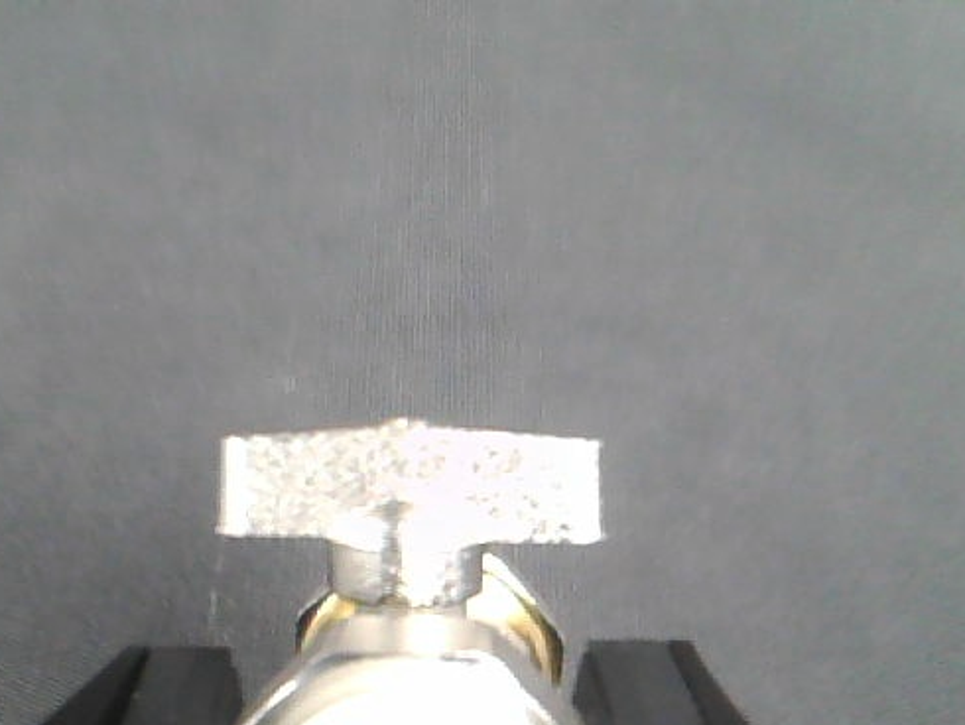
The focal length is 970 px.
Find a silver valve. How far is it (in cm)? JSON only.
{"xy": [406, 497], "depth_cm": 11.5}
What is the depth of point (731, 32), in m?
0.489
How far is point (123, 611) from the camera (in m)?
0.314
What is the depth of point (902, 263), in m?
0.422
